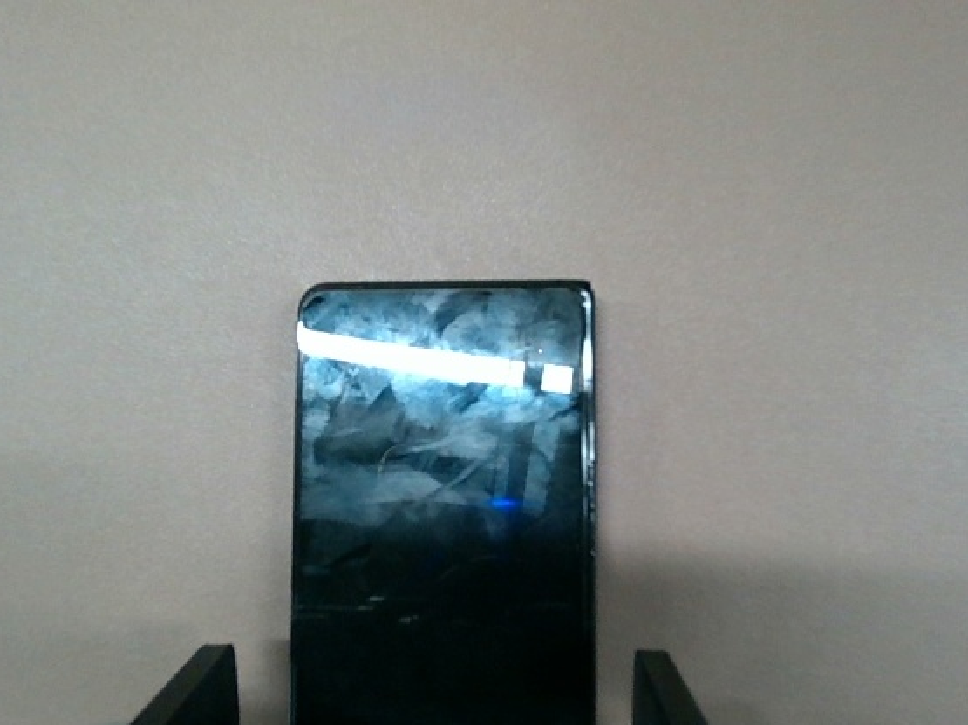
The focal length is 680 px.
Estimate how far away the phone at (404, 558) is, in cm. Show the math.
Actual size: about 7.1 cm
Edge pixels: (293, 558), (592, 558)
Apparent size = 592 - 293 = 299 px
Distance from the camera = focal length * actual size / apparent size = 680 * 7.1 / 299 = 16.1 cm
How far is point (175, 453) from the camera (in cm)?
17.1
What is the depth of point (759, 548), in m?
0.166
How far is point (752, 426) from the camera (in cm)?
16.8
